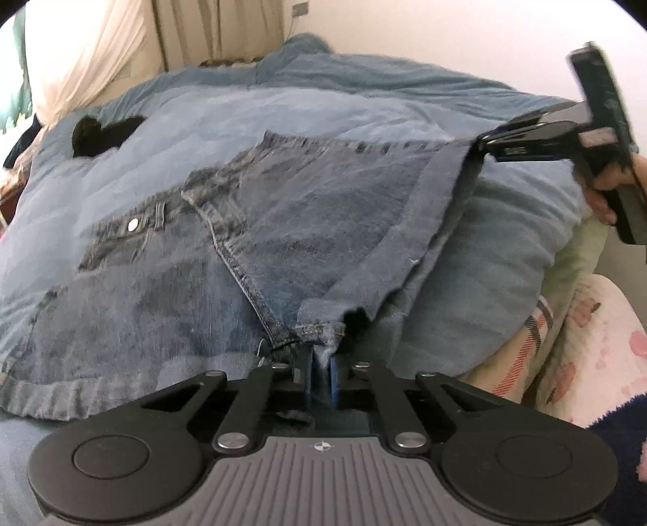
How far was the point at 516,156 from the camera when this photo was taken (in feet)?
0.698

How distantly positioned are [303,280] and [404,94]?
0.925 meters

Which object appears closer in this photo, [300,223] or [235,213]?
[300,223]

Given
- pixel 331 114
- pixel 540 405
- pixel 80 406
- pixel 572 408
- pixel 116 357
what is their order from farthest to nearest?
pixel 331 114 > pixel 540 405 > pixel 572 408 > pixel 116 357 > pixel 80 406

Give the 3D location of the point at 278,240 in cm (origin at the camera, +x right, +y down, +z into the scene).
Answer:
(-4.1, -3.8, 25.2)

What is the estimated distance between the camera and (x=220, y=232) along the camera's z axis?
292 mm

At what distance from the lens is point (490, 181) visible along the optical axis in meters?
0.291

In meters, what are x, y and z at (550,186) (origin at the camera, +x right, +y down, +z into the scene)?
(0.307, -0.135, 0.313)

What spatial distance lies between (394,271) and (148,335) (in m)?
0.183

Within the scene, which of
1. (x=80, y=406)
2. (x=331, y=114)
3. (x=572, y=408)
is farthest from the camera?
(x=331, y=114)

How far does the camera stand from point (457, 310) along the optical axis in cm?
21.0

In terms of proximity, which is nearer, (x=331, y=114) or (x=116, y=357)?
(x=116, y=357)

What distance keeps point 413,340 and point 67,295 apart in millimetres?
346

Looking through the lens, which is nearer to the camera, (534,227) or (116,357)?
(116,357)

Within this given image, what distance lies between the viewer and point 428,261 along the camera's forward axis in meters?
0.206

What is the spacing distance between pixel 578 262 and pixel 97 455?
556mm

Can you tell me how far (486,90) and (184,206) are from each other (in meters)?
0.916

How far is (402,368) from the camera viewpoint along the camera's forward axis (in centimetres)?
18.3

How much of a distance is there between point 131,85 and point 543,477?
205.5cm

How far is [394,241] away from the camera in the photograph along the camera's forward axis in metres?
0.223

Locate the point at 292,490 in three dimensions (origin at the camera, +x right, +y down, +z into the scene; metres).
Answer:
(-0.007, 0.040, 0.049)

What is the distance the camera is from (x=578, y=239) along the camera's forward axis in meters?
0.372

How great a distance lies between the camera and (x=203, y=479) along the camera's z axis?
0.050 m
